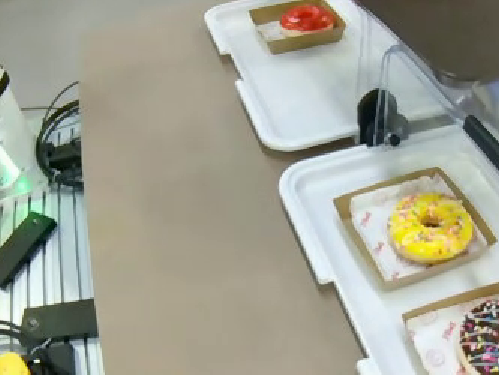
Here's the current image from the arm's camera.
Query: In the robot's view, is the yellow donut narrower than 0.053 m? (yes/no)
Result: No
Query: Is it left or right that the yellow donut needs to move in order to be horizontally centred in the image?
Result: Left
